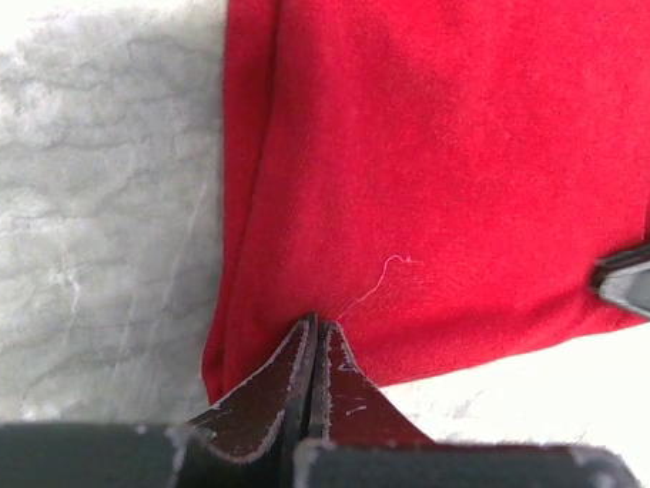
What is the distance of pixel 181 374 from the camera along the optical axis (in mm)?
137

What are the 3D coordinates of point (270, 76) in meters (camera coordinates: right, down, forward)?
(-0.012, -0.038, 0.128)

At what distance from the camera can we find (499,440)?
0.740 feet

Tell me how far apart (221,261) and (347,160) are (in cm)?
4.0

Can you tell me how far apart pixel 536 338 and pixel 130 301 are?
0.476ft

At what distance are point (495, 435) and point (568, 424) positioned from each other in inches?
2.21

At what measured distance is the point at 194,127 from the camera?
0.124m

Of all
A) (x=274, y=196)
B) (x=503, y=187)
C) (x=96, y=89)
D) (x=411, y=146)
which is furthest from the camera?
(x=503, y=187)

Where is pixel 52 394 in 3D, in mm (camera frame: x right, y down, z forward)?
(-59, 33, 121)

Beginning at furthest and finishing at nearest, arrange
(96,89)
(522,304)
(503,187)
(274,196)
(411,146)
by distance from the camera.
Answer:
(522,304) → (503,187) → (411,146) → (274,196) → (96,89)

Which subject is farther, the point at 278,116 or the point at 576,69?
the point at 576,69

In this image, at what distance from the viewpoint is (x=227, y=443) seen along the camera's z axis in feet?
0.231

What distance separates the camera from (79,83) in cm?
10.9

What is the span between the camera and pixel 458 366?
0.613 ft

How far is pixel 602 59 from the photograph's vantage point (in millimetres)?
183

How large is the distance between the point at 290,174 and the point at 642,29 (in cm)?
14.0

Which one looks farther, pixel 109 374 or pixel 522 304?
pixel 522 304

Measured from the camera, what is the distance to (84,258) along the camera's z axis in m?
0.118

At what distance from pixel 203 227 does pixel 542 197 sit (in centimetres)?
11.5

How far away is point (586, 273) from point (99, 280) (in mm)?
174

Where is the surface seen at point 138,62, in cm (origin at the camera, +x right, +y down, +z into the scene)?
(-3.7, -3.6, 11.4)

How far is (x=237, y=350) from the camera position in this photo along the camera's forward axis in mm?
138

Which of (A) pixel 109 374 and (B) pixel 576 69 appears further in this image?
(B) pixel 576 69
